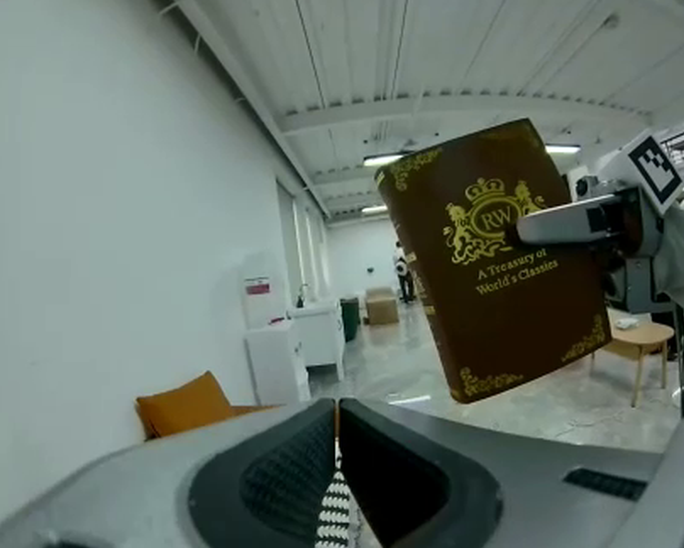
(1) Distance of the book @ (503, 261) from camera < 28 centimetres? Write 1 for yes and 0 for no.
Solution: 1
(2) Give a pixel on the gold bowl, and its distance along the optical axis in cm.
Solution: not found
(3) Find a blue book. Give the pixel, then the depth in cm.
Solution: blue book not found
